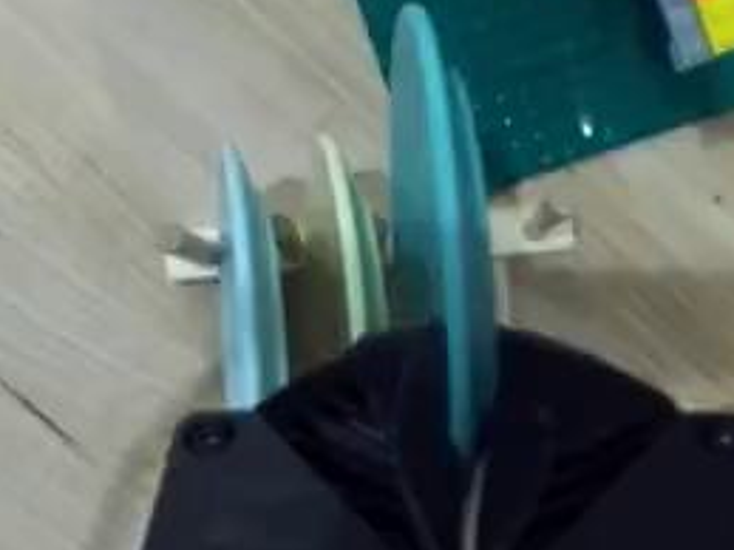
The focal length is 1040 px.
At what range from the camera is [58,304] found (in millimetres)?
337

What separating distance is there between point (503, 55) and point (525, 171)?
3.9cm

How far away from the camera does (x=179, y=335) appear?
13.22 inches

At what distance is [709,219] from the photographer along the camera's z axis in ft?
1.108

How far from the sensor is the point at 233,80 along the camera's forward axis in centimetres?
34.1

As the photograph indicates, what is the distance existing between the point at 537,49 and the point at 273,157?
9.3 cm

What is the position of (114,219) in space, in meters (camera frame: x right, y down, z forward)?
(-0.079, -0.018, 0.338)

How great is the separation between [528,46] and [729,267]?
99mm

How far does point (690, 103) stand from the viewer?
0.337 m

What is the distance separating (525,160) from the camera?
1.101ft

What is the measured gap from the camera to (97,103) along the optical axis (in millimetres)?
341

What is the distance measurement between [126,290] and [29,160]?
5.1 cm

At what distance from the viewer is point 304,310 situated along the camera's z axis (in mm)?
333

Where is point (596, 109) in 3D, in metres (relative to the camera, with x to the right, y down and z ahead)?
(0.076, -0.055, 0.337)

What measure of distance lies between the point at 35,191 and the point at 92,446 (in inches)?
3.25

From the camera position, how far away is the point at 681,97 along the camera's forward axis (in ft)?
1.107

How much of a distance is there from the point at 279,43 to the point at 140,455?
0.139 metres

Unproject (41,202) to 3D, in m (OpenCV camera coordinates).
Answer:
(-0.102, -0.023, 0.339)
